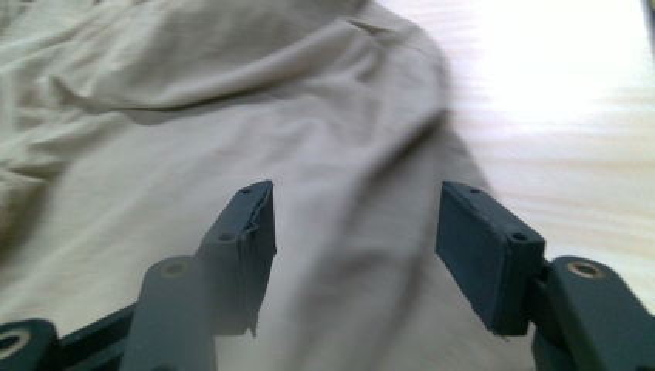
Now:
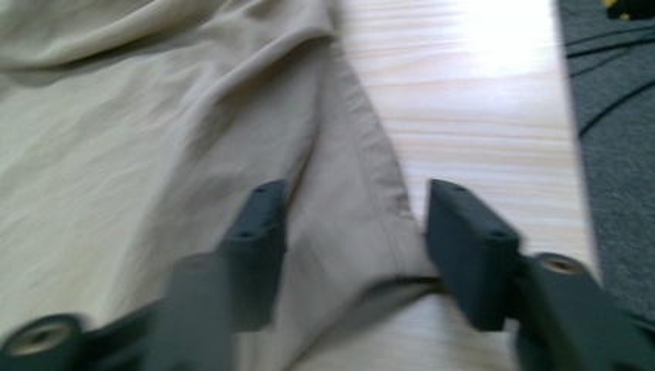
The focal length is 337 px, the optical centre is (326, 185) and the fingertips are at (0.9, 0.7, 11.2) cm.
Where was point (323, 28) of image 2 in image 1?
[441, 106]
